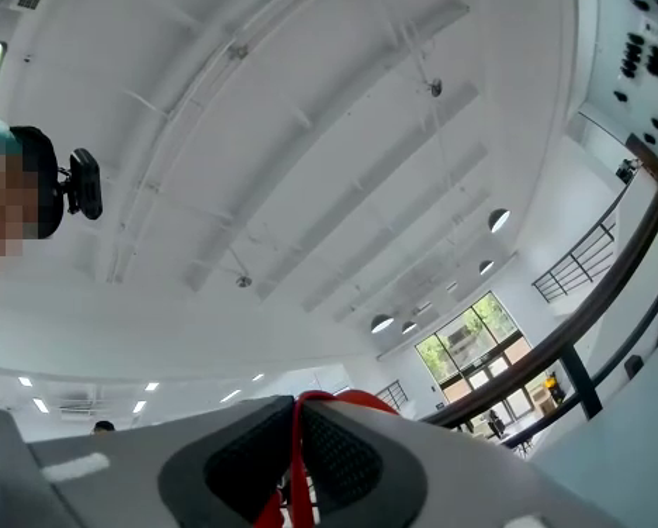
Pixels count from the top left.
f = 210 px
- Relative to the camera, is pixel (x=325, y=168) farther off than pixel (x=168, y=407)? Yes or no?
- No
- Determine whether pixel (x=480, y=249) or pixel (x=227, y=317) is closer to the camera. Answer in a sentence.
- Pixel (x=227, y=317) is the nearer one.
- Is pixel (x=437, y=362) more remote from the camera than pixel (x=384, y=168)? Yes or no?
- Yes
